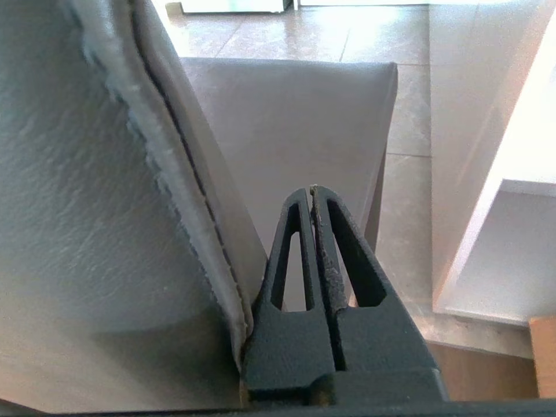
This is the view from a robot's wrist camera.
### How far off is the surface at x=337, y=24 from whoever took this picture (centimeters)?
Somewhere near 188 cm.

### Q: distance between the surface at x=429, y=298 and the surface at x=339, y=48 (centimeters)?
128 cm or so.

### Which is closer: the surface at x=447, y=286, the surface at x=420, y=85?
The surface at x=447, y=286, by the look of it.

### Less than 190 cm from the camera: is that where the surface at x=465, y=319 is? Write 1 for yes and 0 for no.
1

